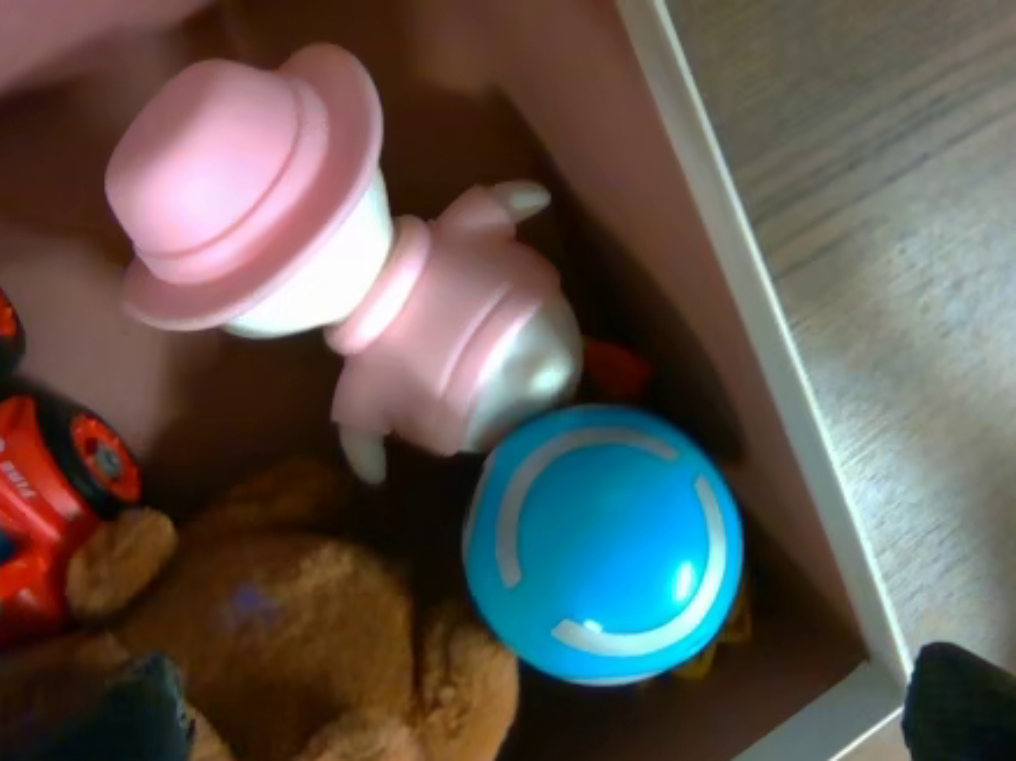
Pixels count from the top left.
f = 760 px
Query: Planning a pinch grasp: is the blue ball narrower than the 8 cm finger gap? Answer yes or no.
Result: Yes
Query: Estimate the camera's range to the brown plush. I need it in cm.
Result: 14.1 cm
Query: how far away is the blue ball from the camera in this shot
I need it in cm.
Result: 14.0 cm
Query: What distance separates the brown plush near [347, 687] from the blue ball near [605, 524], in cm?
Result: 5.7 cm
